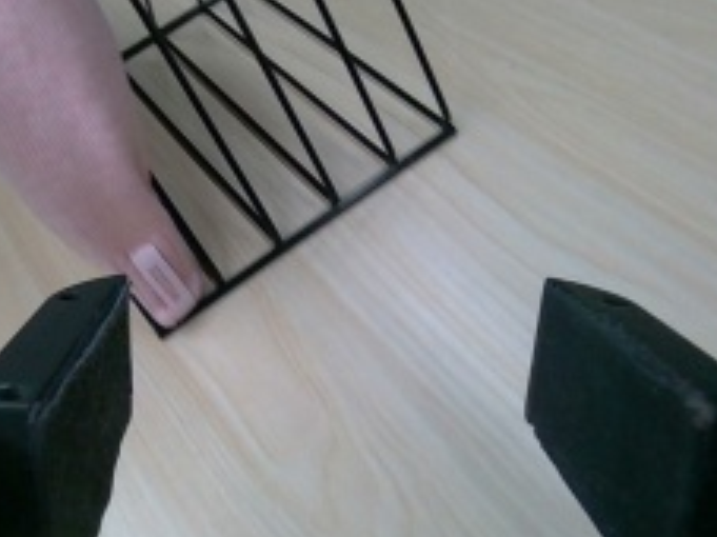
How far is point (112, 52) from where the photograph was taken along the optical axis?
224 mm

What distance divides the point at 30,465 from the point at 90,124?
0.177 metres

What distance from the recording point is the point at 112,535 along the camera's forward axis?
0.790 feet

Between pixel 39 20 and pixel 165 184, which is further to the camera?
pixel 165 184

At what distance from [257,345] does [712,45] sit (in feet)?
0.798

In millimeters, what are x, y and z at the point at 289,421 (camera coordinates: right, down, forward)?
(-27, 57, 256)

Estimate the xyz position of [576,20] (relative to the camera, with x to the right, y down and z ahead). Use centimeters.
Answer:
(10.5, -12.1, 35.2)

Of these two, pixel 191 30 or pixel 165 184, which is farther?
pixel 191 30

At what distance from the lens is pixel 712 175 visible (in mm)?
292

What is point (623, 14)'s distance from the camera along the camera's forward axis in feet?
1.147

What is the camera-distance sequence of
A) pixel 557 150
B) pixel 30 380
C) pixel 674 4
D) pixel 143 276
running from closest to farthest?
1. pixel 30 380
2. pixel 143 276
3. pixel 557 150
4. pixel 674 4

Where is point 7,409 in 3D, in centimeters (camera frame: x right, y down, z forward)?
(-3.4, 1.4, 6.3)

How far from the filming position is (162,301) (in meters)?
0.269

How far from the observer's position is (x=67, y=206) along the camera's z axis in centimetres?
22.6

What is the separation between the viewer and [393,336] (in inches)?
10.62

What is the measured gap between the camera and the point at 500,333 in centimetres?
26.5

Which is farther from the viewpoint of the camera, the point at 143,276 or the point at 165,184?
the point at 165,184

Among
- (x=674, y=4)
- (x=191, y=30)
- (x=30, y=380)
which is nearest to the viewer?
(x=30, y=380)

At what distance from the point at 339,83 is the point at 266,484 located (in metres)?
0.204

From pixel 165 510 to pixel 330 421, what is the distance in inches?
2.69

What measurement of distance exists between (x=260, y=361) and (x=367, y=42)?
189 millimetres

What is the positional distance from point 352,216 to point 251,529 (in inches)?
5.41

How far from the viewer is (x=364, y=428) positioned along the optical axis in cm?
25.1
